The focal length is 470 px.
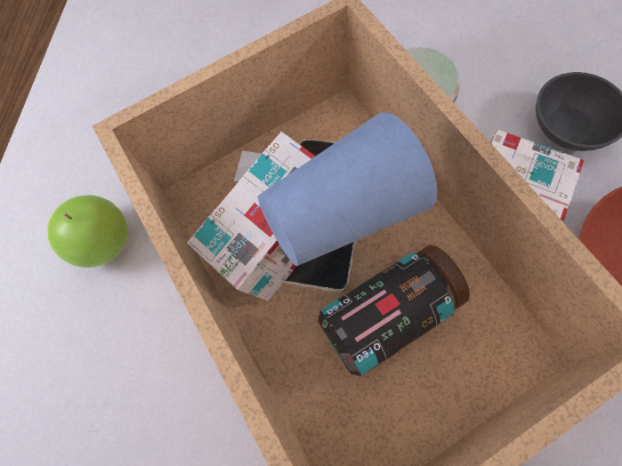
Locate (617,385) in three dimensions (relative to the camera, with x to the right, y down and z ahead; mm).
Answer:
(193, 96, 299)

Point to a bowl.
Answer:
[582,111]

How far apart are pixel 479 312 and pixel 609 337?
0.11m

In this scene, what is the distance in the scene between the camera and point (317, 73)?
48.3cm

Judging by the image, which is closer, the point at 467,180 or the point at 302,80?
the point at 467,180

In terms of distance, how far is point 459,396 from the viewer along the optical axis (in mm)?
412

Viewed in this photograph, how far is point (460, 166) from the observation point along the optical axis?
401 millimetres

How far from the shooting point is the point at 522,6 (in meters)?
0.56

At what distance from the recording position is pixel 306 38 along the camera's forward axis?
433mm

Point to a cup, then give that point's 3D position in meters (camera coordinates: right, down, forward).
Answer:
[351, 190], at (0.027, -0.028, 0.315)

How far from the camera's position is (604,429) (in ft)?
1.30

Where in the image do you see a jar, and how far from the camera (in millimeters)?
[393, 309], 379 millimeters

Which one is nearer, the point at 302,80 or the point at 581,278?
the point at 581,278

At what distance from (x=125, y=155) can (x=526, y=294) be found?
0.36 meters

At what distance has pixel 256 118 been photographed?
491 mm

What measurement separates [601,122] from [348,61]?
272 millimetres

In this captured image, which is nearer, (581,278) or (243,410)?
(243,410)

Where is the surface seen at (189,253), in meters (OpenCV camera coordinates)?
(-0.106, 0.017, 0.414)

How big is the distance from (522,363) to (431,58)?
1.045 ft

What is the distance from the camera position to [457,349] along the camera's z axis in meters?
0.43
